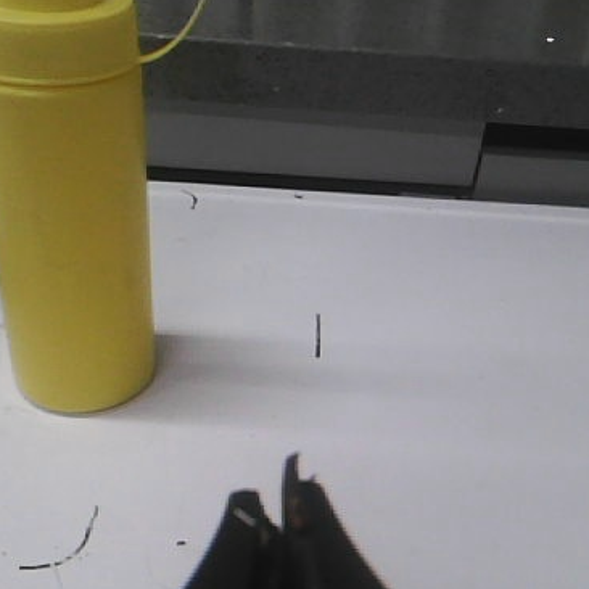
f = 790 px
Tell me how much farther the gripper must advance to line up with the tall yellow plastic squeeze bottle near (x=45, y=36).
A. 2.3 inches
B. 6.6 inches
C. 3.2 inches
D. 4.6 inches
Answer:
B
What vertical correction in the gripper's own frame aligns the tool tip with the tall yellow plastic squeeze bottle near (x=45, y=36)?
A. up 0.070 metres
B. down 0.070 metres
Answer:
A
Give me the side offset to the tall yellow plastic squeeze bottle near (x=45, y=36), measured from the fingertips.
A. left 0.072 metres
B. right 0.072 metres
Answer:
A
